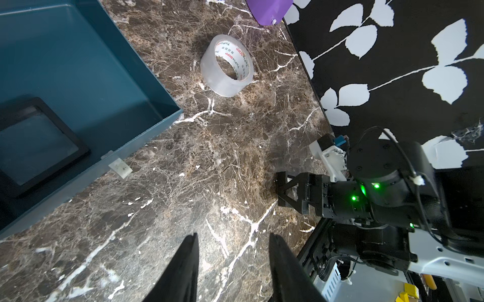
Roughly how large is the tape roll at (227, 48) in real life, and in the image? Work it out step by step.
True size ≈ 10.7 cm
Edge pixels: (205, 82), (245, 48)
Size in the image = √((245 - 205)² + (82 - 48)²) = 52 px
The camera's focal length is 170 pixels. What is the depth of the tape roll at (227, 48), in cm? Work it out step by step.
Distance = focal length · true size / size in the image = 170 · 10.7 / 52 = 35.0 cm
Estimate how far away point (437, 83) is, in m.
0.42
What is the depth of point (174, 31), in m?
0.31
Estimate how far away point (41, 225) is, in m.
0.17
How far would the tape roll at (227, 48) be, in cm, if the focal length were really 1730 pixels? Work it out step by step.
Distance = focal length · true size / size in the image = 1730 · 10.7 / 52 = 356.0 cm
